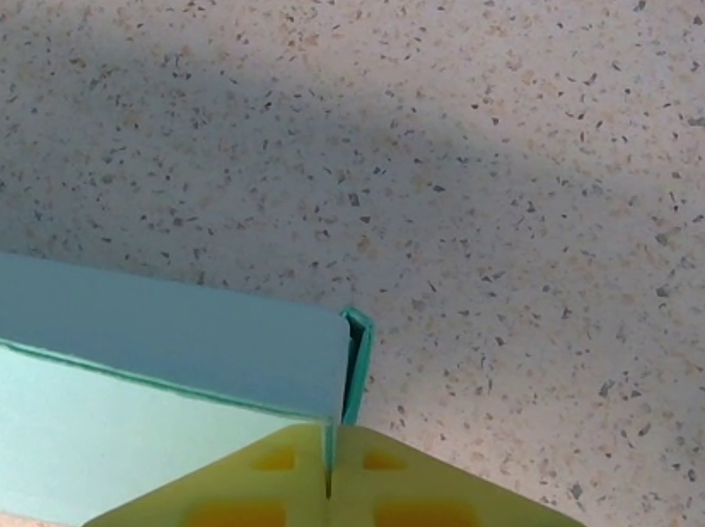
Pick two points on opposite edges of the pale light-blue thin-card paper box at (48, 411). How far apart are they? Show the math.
True size ≈ 4.4 cm
Endpoints: (31, 517), (73, 266)
Apparent size = √((73 - 31)² + (517 - 266)²) = 254 px
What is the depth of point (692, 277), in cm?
21.3
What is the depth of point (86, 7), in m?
0.243
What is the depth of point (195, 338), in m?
0.111
